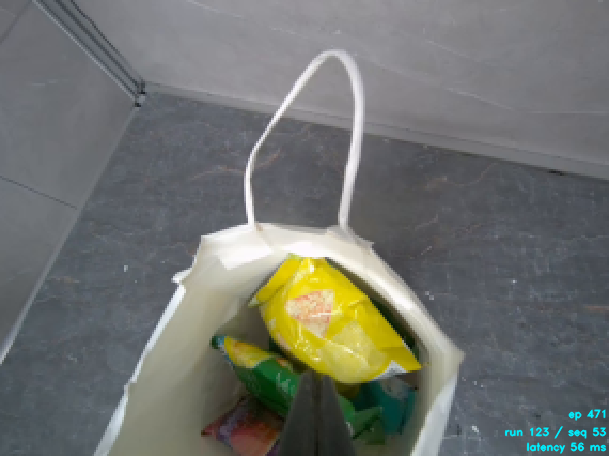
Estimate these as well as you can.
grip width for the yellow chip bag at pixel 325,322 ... 8 centimetres
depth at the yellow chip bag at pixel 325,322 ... 22 centimetres
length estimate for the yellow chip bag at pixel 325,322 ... 12 centimetres
